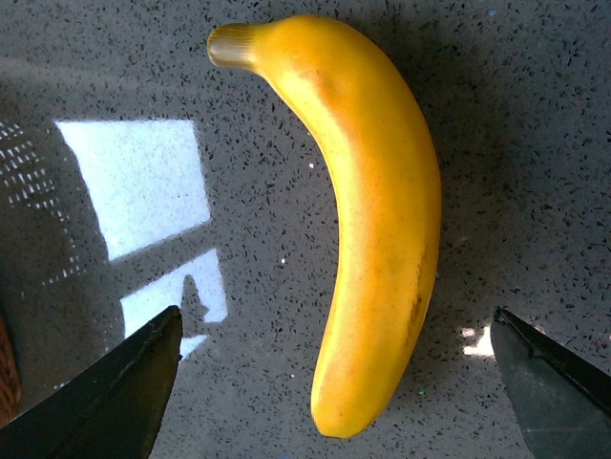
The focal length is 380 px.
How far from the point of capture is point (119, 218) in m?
0.220

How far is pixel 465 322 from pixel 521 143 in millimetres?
80

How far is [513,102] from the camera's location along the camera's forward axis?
0.142 m

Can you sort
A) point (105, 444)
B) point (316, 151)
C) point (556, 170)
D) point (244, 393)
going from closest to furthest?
point (105, 444) < point (556, 170) < point (316, 151) < point (244, 393)

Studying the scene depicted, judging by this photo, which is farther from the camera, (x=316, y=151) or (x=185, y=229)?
(x=185, y=229)

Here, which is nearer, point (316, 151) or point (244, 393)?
point (316, 151)

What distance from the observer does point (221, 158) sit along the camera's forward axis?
0.188 meters

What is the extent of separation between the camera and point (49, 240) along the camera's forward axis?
9.65 inches

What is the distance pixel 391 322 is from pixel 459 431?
0.089 m

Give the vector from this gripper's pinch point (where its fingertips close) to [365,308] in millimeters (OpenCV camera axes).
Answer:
(14, 5, 42)

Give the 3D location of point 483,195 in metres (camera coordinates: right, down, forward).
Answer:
(0.072, -0.016, 0.154)

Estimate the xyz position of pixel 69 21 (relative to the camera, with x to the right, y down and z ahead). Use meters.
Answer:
(-0.121, -0.109, 0.193)

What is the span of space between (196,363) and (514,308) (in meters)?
0.178

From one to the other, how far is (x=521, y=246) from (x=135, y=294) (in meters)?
0.211

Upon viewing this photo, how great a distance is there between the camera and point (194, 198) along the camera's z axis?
0.656 feet

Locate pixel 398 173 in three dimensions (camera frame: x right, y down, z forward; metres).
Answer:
(0.031, -0.020, 0.125)

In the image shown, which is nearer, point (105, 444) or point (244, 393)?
point (105, 444)

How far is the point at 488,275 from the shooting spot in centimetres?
16.2

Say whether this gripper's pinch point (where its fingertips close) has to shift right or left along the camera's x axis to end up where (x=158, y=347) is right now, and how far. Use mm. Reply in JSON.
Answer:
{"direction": "left", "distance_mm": 40}

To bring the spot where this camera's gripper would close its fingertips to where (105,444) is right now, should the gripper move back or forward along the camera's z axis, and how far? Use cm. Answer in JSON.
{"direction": "back", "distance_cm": 3.3}

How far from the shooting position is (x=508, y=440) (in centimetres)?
17.9

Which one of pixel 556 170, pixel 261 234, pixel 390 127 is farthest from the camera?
pixel 261 234

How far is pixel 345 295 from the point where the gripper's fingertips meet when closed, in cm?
4.7

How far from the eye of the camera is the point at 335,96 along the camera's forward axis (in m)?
0.126

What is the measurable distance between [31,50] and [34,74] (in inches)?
0.47

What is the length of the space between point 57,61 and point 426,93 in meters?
0.193

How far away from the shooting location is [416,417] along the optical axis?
19.1 centimetres
